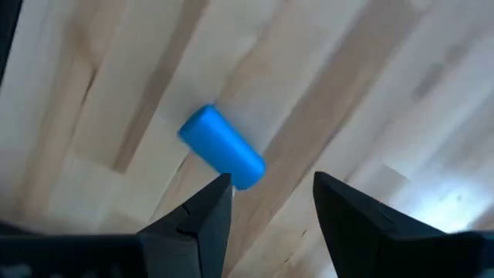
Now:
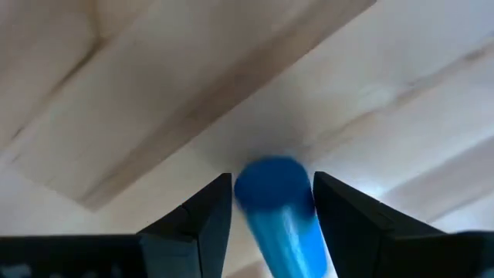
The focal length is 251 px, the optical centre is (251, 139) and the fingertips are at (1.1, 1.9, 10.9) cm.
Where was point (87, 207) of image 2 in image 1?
[118, 170]
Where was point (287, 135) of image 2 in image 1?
[204, 92]
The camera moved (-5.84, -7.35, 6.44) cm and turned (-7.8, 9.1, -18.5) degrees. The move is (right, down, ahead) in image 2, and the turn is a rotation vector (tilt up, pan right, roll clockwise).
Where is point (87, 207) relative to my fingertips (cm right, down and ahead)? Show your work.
Match in image 1: (118, 170)
Lens distortion: small
Without the rotation = (118, 170) rotated by (7.8, -9.1, 18.5) degrees = (64, 82)
Disparity in y = 82 - 207 = -125 px
Pixels from centre = 82 - 139 = -57 px
Depth = (focal length · move down - pixels from centre · move ahead) / disparity = (251 · (-7.35) - (-57) · 6.44) / (-125) = (-1844.85 - (-367.08)) / (-125) = -1477.77 / (-125) = 11.8 cm
Right of the camera = (x - centre x) · depth / focal length = (87 - 251) · 11.8 / 251 = -7.7 cm
Down from the camera = (y - centre y) · depth / focal length = (207 - 139) · 11.8 / 251 = 3.2 cm
Offset = (right, down, depth) - fingertips = (-7.7, 3.2, 11.8) - (1.1, 1.9, 10.9) = (-8.8, 1.3, 0.9) cm
If I closed now, would that point be between the fingertips? no
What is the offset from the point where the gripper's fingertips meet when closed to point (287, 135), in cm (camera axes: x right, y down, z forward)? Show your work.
Match in image 1: (204, 92)
Lens distortion: small
Without the rotation = (204, 92) rotated by (7.8, -9.1, 18.5) degrees = (184, 33)
Disparity in x = 184 - 287 = -103 px
Pixels from centre = 184 - 251 = -67 px
Depth = (focal length · move right - pixels from centre · move ahead) / disparity = (251 · (-5.84) - (-67) · 6.44) / (-103) = (-1465.84 - (-431.48)) / (-103) = -1034.36 / (-103) = 10.0 cm
Right of the camera = (x - centre x) · depth / focal length = (287 - 251) · 10.0 / 251 = 1.4 cm
Down from the camera = (y - centre y) · depth / focal length = (135 - 139) · 10.0 / 251 = -0.2 cm
Offset = (right, down, depth) - fingertips = (1.4, -0.2, 10.0) - (1.1, 1.9, 10.9) = (0.3, -2.1, -0.9) cm
If I closed now, would that point be between the fingertips? no
